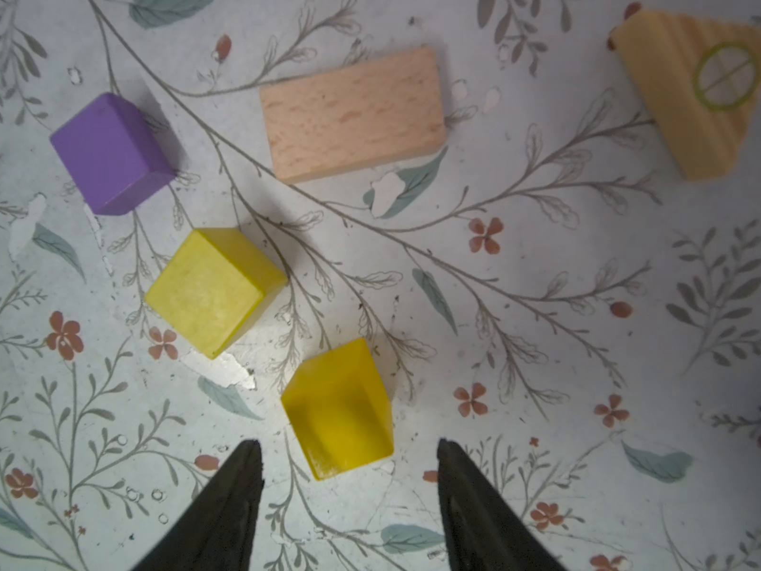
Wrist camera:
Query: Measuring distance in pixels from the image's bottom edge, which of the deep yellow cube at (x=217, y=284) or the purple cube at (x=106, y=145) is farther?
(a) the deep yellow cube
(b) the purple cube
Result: (b) the purple cube
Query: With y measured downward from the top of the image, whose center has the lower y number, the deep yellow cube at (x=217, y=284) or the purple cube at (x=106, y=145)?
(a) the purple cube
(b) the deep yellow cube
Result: (a) the purple cube
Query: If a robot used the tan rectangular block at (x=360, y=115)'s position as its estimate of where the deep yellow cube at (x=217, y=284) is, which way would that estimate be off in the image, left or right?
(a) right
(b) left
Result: (a) right
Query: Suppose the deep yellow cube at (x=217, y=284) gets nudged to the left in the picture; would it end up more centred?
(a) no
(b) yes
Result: (a) no
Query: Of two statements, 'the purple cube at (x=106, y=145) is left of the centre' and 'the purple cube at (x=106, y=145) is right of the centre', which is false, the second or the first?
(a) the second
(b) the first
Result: (a) the second
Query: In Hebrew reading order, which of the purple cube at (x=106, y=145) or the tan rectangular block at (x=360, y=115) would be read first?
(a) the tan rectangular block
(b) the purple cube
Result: (a) the tan rectangular block
